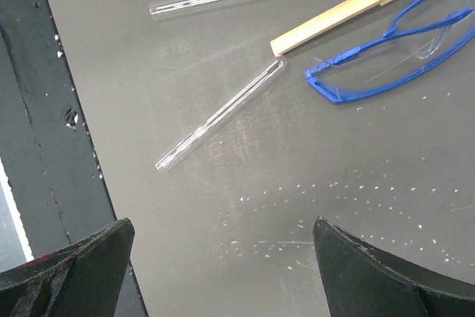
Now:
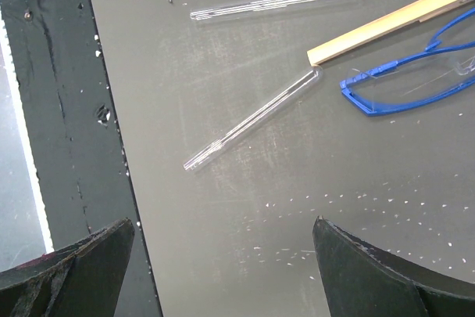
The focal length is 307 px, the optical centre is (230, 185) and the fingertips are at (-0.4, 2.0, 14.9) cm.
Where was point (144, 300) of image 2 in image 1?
[128, 301]
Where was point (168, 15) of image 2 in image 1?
[128, 11]
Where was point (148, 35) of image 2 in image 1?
[109, 33]
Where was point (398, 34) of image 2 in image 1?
[361, 19]
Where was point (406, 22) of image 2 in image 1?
[366, 7]
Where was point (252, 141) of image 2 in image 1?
[222, 135]
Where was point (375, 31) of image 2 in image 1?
[336, 18]
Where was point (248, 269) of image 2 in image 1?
[227, 263]
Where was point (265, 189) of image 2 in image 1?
[238, 183]
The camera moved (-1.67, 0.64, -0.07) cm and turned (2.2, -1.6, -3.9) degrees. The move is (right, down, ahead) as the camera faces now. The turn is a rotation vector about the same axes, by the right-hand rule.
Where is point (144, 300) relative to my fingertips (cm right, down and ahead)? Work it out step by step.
In image 1: (128, 301)
Lens distortion: small
Without the rotation = (128, 301) rotated by (-2.2, 1.6, 3.9) degrees = (128, 307)
Disparity in x = 128 - 144 = -16 px
Pixels from centre = 128 - 230 = -102 px
Depth = (focal length * move right - pixels from centre * move ahead) / disparity = (307 * (-1.67) - (-102) * (-0.07)) / (-16) = (-512.69 - 7.14) / (-16) = -519.83 / (-16) = 32.5 cm
Right of the camera ~ -9.2 cm
Down from the camera ~ 12.3 cm
From the fingertips = (right, down, depth) - fingertips = (-9.2, 12.3, 32.5) - (-0.4, 2.0, 14.9) = (-8.8, 10.3, 17.6) cm
Would closing now pinch that exact spot? no
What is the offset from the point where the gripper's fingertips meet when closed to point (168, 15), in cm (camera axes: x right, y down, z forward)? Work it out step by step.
In image 1: (128, 11)
Lens distortion: small
Without the rotation = (128, 11) rotated by (-2.2, 1.6, 3.9) degrees = (151, 22)
Disparity in x = 151 - 168 = -17 px
Pixels from centre = 151 - 230 = -79 px
Depth = (focal length * move right - pixels from centre * move ahead) / disparity = (307 * (-1.67) - (-79) * (-0.07)) / (-17) = (-512.69 - 5.53) / (-17) = -518.22 / (-17) = 30.5 cm
Right of the camera ~ -6.2 cm
Down from the camera ~ -17.1 cm
From the fingertips = (right, down, depth) - fingertips = (-6.2, -17.1, 30.5) - (-0.4, 2.0, 14.9) = (-5.8, -19.1, 15.6) cm
Would closing now pinch that exact spot? no
